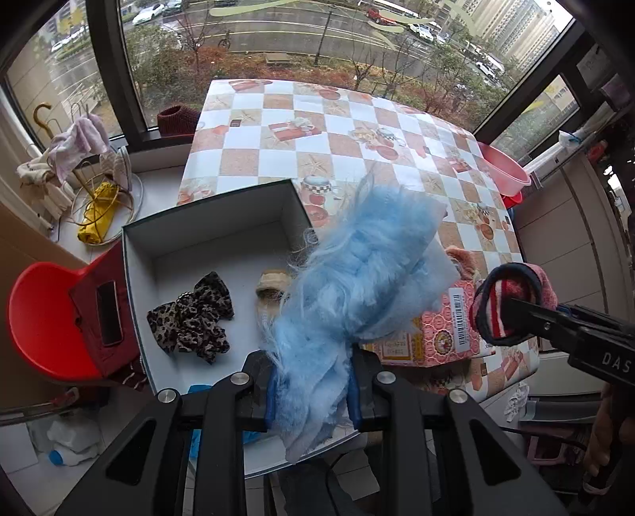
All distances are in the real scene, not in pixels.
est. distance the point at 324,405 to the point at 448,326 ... 169 mm
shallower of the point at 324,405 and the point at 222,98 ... the point at 324,405
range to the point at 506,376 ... 354 mm
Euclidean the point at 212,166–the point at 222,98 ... 213 mm
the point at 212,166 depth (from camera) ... 360 mm
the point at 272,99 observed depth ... 436 mm
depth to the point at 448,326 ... 194 mm
